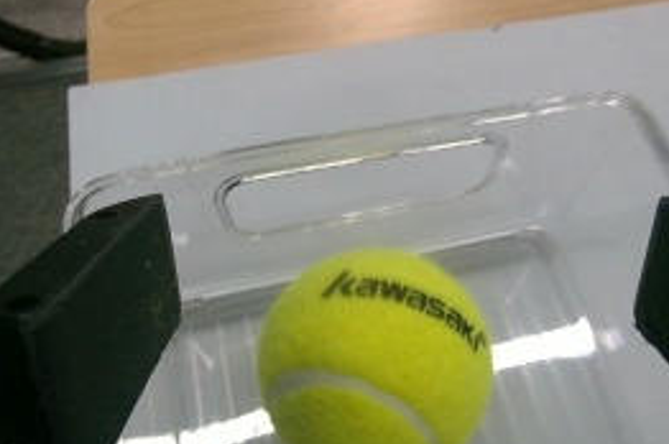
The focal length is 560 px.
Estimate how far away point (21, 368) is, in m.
0.064
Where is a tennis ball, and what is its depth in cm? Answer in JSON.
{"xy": [374, 338], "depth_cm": 13.9}
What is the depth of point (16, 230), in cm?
95.9
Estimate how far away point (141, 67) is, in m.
0.284
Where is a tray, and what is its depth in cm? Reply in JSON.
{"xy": [514, 190], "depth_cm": 22.4}
